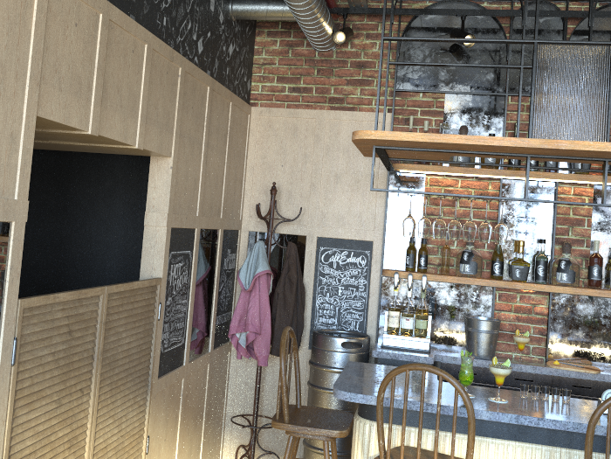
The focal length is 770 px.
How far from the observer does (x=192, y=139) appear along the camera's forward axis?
415 cm

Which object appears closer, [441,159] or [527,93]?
[441,159]

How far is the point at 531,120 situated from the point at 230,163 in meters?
2.02

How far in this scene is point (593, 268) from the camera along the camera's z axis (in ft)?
16.2

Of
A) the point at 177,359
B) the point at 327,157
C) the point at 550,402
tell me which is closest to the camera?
the point at 550,402

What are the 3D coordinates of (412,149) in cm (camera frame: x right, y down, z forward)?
(52, -39, 381)

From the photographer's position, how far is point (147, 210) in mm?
3858

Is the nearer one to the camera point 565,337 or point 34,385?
point 34,385

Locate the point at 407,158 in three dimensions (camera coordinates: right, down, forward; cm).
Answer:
(57, -40, 436)

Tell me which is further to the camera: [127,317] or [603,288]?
[603,288]

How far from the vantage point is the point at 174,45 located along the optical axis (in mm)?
3764

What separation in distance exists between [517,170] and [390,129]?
86 centimetres

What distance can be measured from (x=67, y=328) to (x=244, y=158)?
8.82 ft

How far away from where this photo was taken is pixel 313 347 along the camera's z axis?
5.04 m

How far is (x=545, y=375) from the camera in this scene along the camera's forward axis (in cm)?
487

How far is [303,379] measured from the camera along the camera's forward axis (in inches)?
210

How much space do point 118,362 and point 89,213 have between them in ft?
6.01

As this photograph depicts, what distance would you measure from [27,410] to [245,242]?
9.49 feet

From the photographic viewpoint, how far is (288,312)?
5.10 m

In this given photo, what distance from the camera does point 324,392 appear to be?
4.94 metres

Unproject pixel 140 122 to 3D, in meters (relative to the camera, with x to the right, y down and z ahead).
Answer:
(-0.74, -0.47, 3.37)

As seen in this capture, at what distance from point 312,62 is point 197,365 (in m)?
2.23

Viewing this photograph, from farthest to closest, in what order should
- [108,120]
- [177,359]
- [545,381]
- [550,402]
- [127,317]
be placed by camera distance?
1. [545,381]
2. [177,359]
3. [550,402]
4. [127,317]
5. [108,120]
